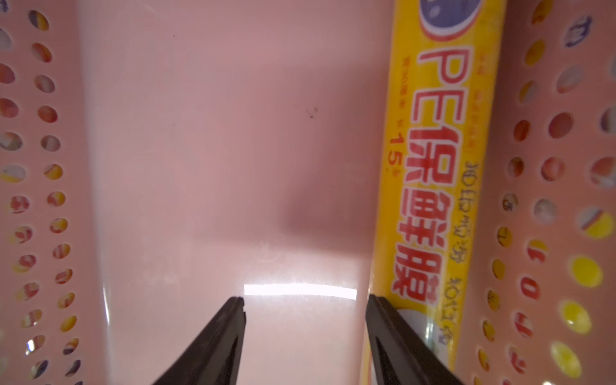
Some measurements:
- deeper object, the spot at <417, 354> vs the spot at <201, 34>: the spot at <201, 34>
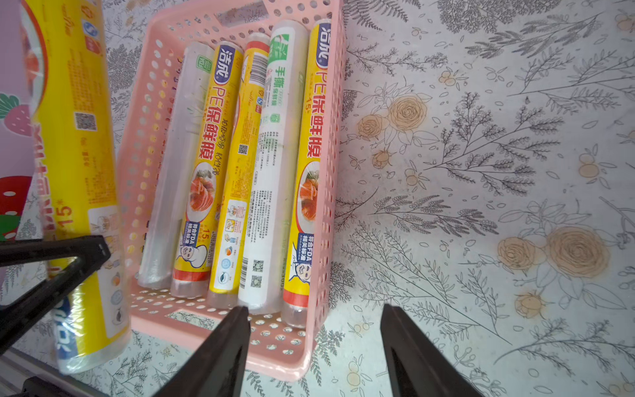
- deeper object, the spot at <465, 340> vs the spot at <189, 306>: the spot at <189, 306>
